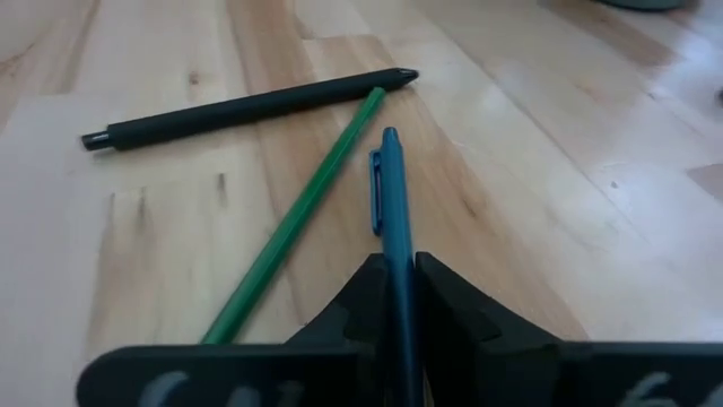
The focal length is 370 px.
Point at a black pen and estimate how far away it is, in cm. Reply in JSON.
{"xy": [137, 133], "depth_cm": 12.8}
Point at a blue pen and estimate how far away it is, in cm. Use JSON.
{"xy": [390, 208], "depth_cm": 11.1}
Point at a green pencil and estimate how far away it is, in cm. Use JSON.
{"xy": [232, 317], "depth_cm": 9.2}
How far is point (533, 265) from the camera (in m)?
0.112
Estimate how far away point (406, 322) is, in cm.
8.8
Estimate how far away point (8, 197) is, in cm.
11.3
